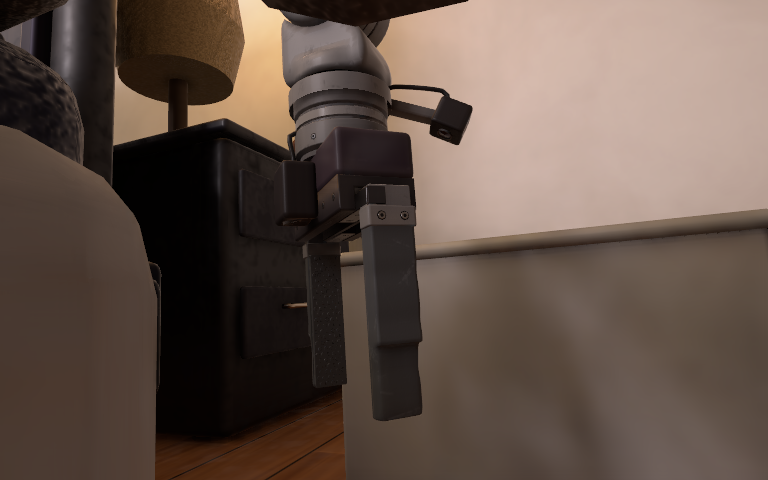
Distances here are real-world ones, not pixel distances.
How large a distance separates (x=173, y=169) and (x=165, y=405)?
0.436 m

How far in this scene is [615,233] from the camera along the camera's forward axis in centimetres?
40.7

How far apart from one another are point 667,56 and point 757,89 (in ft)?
0.690

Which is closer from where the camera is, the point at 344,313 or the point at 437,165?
the point at 344,313

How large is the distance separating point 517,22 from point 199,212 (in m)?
1.027

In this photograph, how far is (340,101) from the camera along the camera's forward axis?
281mm

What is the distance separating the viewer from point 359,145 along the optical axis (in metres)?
0.251

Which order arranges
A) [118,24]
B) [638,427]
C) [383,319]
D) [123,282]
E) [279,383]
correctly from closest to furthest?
[123,282] → [383,319] → [638,427] → [279,383] → [118,24]

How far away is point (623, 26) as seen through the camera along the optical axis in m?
1.190

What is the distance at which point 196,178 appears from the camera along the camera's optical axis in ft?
2.780

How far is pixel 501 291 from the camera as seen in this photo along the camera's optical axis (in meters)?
0.445

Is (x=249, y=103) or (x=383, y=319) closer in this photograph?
(x=383, y=319)

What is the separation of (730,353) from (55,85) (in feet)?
2.308

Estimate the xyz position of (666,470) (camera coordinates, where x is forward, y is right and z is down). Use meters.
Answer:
(0.380, 0.236, 0.192)

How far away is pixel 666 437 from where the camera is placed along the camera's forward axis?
0.382m

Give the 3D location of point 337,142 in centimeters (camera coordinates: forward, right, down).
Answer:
(24.7, -2.5, -5.3)

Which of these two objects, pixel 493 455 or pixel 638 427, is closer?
pixel 638 427

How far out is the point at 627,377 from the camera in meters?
0.398

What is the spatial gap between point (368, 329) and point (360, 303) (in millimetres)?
269

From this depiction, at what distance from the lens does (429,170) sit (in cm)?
134.6

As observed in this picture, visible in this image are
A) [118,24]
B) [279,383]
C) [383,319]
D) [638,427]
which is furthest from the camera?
[118,24]

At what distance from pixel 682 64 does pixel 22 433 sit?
1.399 meters

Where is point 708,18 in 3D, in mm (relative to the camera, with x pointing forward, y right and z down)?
(1119, 798, -545)
